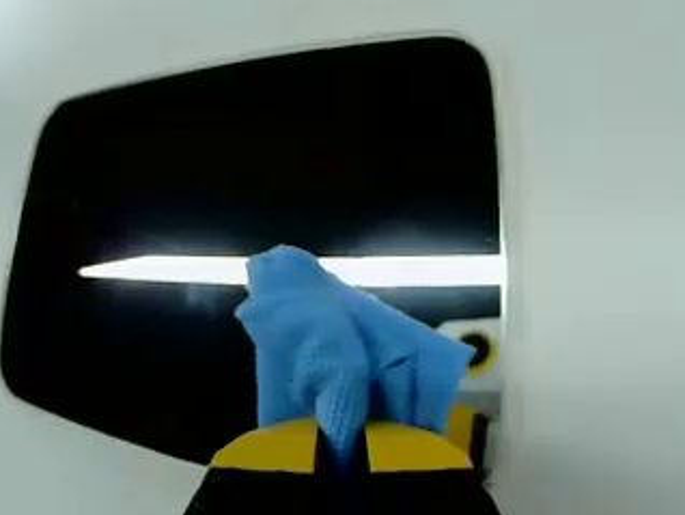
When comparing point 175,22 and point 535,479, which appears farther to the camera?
point 175,22

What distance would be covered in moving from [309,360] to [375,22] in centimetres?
13.3

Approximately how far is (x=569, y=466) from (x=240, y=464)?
98 mm

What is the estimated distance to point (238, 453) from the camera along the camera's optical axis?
0.09 metres

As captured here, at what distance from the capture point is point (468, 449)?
11.7cm

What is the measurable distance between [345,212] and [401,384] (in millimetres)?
61

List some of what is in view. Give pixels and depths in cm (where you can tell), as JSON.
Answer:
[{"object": "blue cloth", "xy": [334, 341], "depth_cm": 11.3}, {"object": "white table", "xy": [681, 11], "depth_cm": 12.9}, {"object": "mirror", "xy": [229, 175]}]

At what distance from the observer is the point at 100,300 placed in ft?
0.56

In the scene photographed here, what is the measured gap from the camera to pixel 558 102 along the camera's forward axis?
13.9cm

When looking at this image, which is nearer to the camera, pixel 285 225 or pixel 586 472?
pixel 586 472

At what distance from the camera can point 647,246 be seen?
12.3cm

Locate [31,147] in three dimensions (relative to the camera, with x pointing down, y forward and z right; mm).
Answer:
(-61, 216, -182)

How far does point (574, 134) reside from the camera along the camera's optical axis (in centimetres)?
13.6

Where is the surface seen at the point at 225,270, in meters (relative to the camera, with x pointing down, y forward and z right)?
(0.005, 0.156, -0.041)

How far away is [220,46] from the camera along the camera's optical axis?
186mm

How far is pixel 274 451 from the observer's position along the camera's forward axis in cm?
9.2

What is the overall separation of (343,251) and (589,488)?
0.365ft

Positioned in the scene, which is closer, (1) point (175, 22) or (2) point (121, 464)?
(2) point (121, 464)
